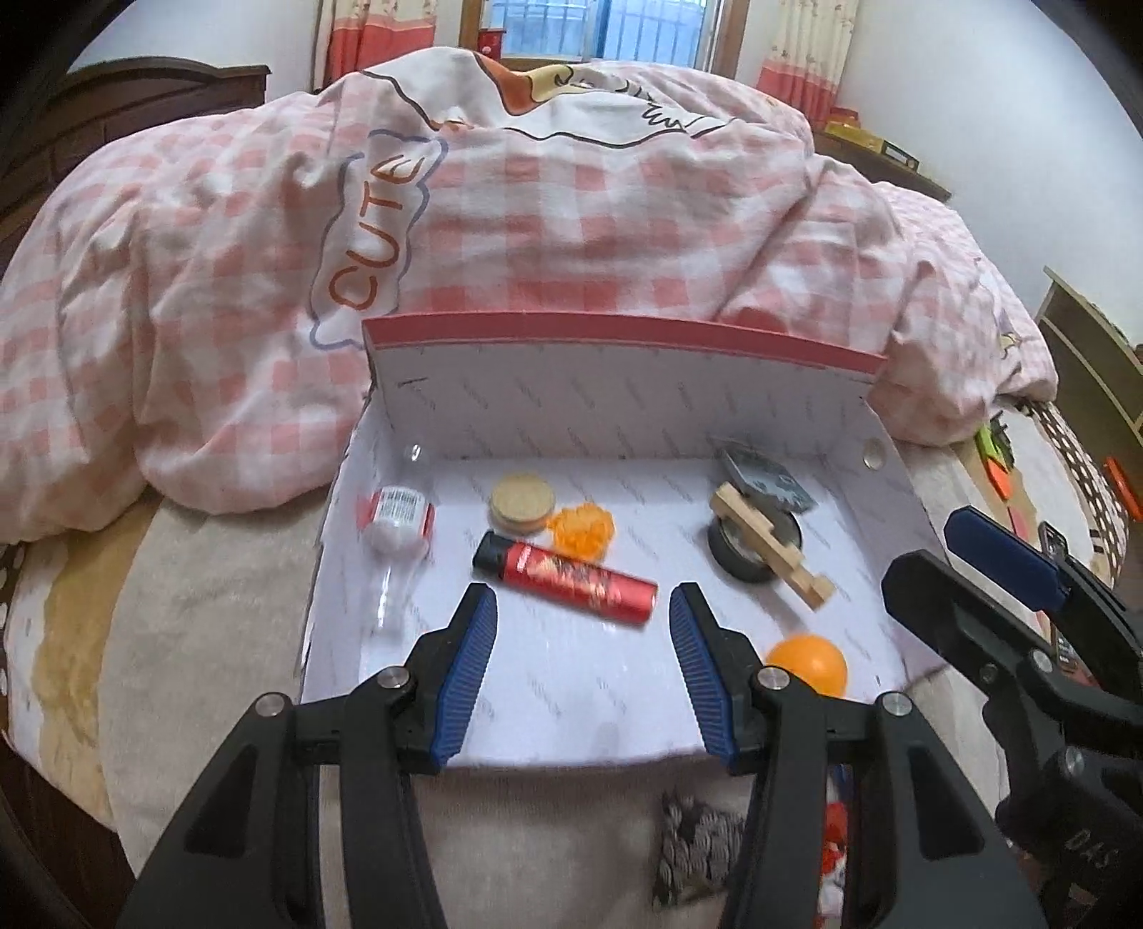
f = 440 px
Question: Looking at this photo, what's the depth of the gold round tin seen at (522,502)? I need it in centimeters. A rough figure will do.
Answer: Maybe 21 cm.

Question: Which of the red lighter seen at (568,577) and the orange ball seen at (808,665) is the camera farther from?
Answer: The red lighter, it's more distant.

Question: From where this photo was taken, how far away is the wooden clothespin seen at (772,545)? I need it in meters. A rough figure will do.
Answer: I'd estimate 0.19 m.

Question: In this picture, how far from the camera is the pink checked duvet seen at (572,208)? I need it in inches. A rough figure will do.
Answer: 7 in or so.

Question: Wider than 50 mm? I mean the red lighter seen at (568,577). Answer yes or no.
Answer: No

